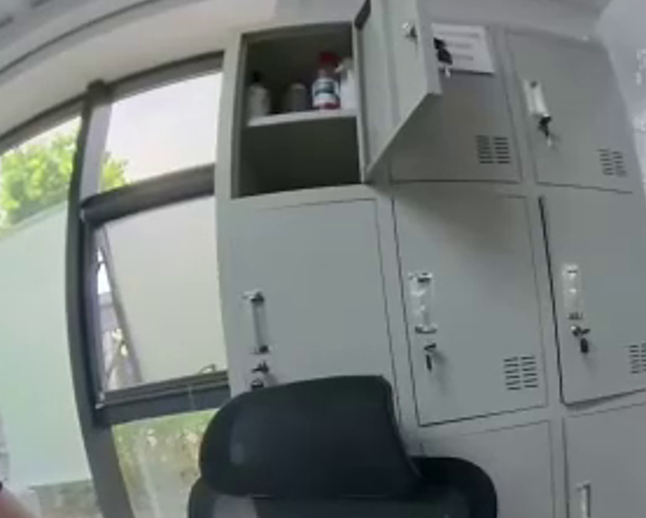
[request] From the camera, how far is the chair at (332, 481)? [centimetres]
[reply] 42.5 centimeters
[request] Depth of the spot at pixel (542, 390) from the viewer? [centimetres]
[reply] 53.9 centimeters
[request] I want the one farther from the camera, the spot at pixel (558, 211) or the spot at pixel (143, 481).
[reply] the spot at pixel (143, 481)
